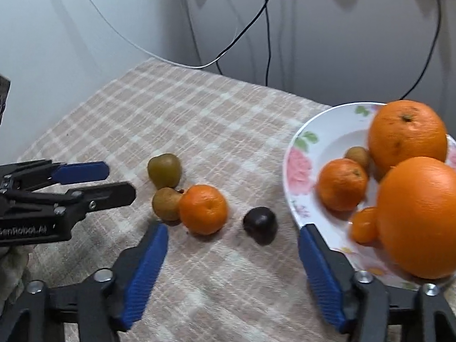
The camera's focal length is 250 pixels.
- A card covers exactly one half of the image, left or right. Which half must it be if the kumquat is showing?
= left
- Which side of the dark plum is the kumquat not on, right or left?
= left
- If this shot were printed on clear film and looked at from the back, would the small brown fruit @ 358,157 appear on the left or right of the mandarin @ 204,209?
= left
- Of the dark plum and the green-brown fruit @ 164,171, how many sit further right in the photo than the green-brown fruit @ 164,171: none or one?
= one
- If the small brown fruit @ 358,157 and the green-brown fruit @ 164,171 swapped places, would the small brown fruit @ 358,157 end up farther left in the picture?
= yes
